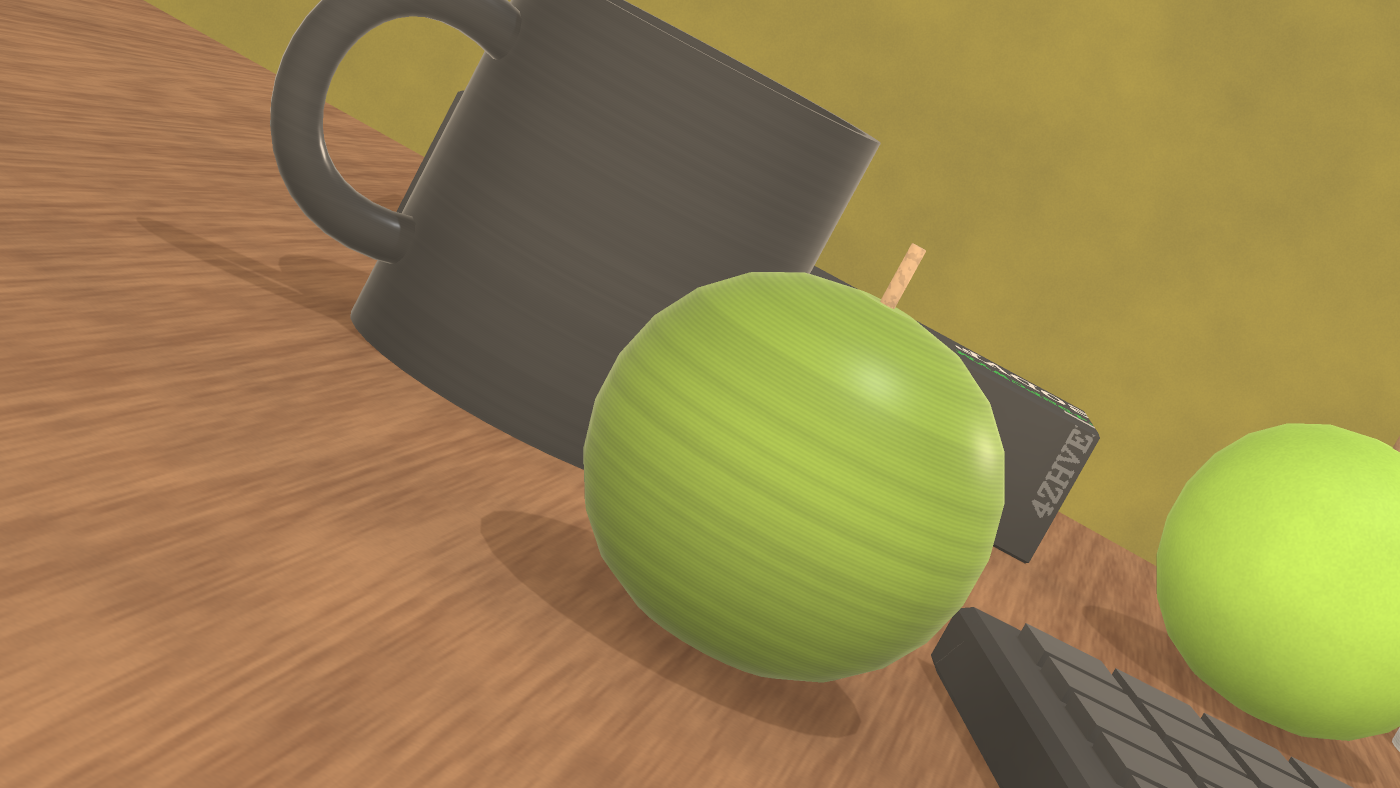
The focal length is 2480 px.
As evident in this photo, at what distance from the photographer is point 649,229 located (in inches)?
17.84

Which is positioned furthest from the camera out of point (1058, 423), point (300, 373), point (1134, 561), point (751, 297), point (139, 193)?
point (1134, 561)

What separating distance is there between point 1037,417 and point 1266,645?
0.305 ft

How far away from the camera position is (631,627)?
0.375 meters

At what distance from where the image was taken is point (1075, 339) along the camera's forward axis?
101.3cm

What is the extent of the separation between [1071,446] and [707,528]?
0.280m

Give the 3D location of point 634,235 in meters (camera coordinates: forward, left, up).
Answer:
(0.453, 0.012, 0.029)

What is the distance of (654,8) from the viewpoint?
1033mm

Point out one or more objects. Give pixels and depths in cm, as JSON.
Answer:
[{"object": "mug", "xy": [563, 197], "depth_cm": 45.3}]

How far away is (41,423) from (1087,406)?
0.735 metres

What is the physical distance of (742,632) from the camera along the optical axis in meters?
0.362

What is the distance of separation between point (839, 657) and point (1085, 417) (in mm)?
290

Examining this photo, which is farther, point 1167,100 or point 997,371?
point 1167,100

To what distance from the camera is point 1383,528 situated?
54.9cm

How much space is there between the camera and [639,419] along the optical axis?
0.363m

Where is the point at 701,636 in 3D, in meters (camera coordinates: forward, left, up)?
(0.367, 0.000, -0.036)

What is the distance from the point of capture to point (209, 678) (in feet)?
0.877

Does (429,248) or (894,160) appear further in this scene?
(894,160)
